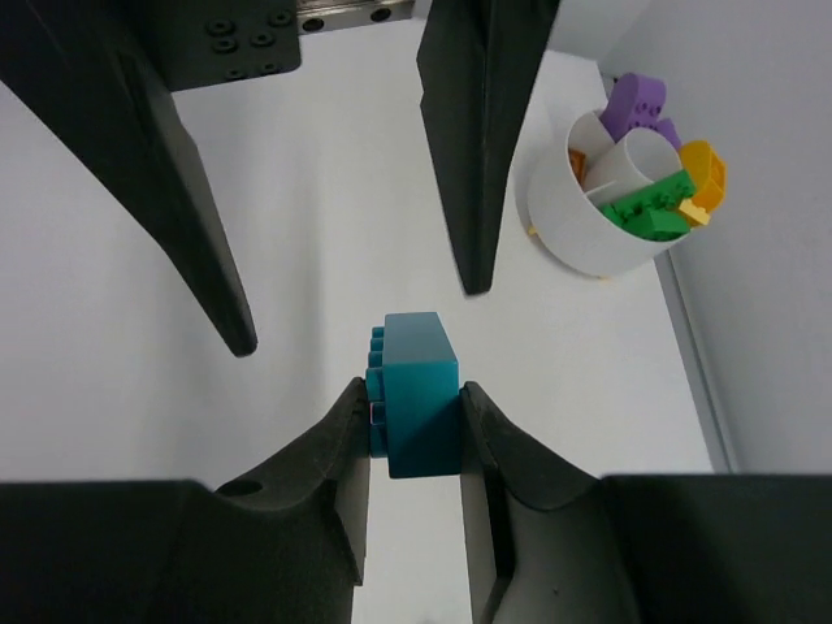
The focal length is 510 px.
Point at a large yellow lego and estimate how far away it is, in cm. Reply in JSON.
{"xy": [703, 163], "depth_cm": 44.8}
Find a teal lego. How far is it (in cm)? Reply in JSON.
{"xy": [411, 360], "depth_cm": 12.6}
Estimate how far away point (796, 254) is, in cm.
49.8
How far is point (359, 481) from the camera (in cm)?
10.9
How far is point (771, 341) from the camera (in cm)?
51.6
